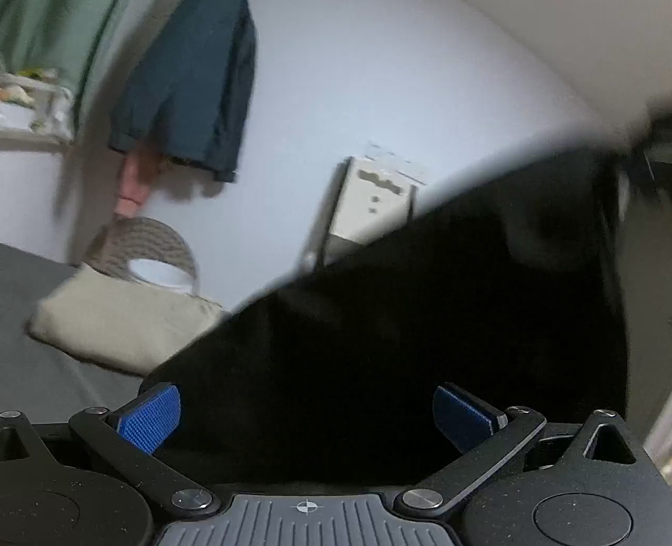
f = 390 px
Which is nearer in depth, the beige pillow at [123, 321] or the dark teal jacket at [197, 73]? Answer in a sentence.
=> Of the beige pillow at [123, 321] and the dark teal jacket at [197, 73], the shallower in depth is the beige pillow.
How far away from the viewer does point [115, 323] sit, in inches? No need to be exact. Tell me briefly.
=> Measured from the camera, point [115, 323] is 13 inches away.
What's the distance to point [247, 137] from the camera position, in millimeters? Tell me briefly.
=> The camera is separated from point [247, 137] by 1486 millimeters.
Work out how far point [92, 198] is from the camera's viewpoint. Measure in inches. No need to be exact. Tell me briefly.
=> Point [92, 198] is at a depth of 50 inches.
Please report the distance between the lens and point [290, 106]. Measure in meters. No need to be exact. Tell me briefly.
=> Point [290, 106] sits 1.50 meters from the camera.
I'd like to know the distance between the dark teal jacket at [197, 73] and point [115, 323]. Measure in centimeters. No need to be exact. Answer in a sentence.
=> The distance separating the dark teal jacket at [197, 73] and point [115, 323] is roughly 95 centimeters.
